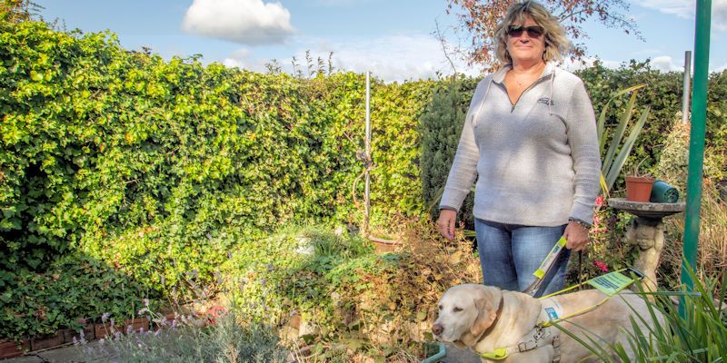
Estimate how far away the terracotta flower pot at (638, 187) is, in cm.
359.8
